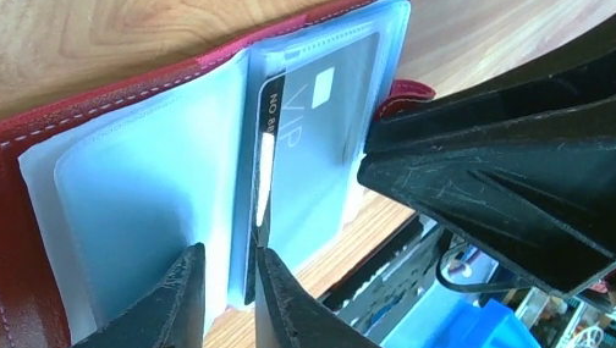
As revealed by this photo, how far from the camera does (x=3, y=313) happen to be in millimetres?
103

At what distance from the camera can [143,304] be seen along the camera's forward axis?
95 mm

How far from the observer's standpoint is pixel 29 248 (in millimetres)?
102

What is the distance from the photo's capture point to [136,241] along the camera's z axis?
0.413 feet

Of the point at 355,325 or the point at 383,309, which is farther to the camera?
the point at 383,309

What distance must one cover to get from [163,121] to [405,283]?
0.331 m

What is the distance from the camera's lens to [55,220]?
4.08 inches

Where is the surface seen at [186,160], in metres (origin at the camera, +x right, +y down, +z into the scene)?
(-0.030, -0.003, 0.128)

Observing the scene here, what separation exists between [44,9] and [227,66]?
0.155 feet

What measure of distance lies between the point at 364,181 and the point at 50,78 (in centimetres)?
11.5

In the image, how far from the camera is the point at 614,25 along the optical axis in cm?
18.0

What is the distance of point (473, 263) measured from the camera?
525 millimetres

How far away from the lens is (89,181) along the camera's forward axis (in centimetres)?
10.7

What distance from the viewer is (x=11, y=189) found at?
9.2 cm

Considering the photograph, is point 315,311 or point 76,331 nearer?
point 315,311

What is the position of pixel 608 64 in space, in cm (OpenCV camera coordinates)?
(9.0, -3.3, 17.6)

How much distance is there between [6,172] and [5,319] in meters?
0.036

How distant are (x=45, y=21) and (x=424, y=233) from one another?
13.65 inches

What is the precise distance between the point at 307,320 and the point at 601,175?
11.8cm

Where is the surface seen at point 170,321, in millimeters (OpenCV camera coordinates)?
(-24, 25, 87)

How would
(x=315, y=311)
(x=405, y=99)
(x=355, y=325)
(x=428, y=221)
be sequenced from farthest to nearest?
(x=428, y=221)
(x=355, y=325)
(x=405, y=99)
(x=315, y=311)

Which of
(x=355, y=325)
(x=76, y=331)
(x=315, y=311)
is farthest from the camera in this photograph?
(x=355, y=325)

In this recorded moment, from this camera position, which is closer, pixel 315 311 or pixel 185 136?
pixel 315 311
